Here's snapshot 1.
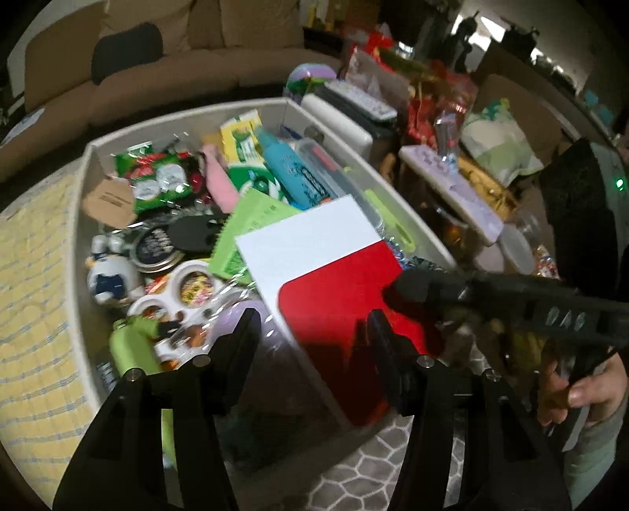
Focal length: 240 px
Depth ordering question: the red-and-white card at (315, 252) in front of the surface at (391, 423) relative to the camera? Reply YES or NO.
YES
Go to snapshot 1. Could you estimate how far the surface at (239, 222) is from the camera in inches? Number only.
6.6
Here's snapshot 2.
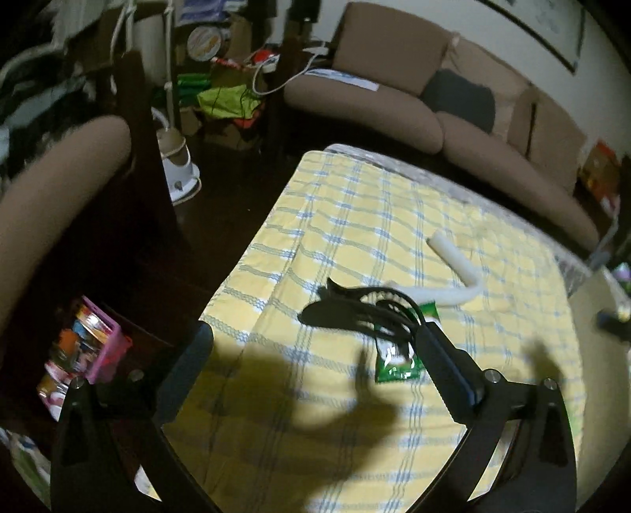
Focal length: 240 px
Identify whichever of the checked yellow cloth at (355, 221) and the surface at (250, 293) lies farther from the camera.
checked yellow cloth at (355, 221)
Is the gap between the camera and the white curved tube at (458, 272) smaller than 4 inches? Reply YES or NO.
NO
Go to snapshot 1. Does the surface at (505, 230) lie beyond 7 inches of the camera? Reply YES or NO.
YES
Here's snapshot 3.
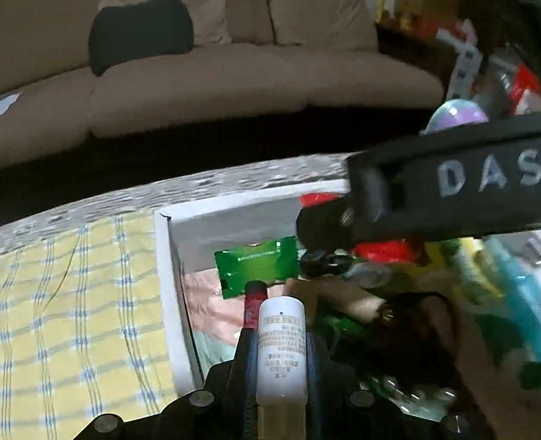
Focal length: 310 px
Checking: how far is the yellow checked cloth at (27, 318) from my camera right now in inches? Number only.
8.4
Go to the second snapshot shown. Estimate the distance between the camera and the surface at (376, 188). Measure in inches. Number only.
11.8
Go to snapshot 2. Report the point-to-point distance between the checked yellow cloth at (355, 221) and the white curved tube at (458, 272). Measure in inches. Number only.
5.0
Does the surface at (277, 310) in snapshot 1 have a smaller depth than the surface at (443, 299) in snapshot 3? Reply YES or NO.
YES
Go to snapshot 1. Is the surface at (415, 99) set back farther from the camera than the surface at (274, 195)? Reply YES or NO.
YES
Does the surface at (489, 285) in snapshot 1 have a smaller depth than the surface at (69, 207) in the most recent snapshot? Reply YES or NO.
YES
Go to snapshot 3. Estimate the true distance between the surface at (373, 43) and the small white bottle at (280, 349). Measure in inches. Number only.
61.7
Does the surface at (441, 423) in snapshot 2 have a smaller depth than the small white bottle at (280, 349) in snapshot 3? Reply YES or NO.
NO
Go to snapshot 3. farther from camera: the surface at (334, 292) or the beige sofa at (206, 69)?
beige sofa at (206, 69)
